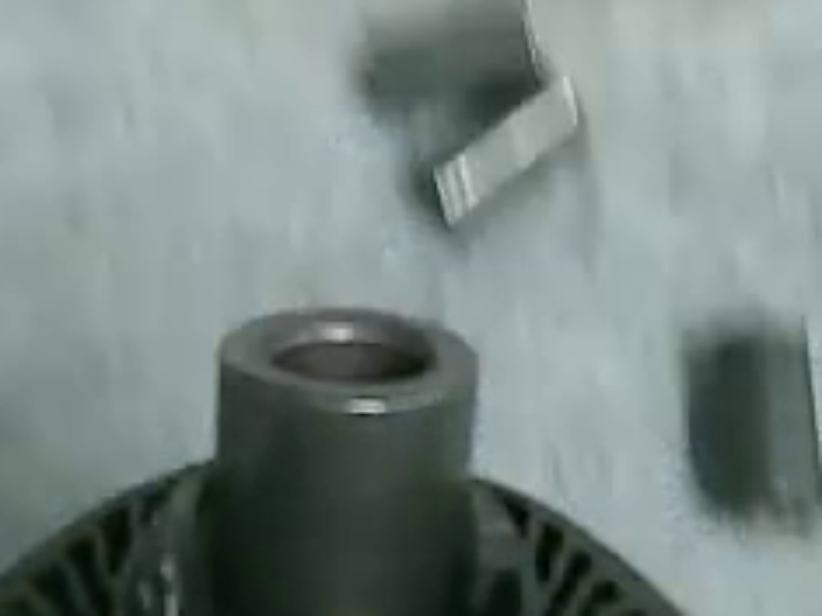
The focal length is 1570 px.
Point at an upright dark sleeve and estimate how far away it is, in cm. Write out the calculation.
Pixel: (344, 547)
Opposite edges: (198, 554), (464, 594)
Size in the image = √((464 − 198)² + (594 − 554)²) = 269 px
Physical size ≈ 2.0 cm
Distance from the camera = focal length × physical size / size in the image = 1570 × 2.0 / 269 = 11.7 cm
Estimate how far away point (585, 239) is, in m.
0.311
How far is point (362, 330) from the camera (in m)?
0.126
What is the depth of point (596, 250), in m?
0.310
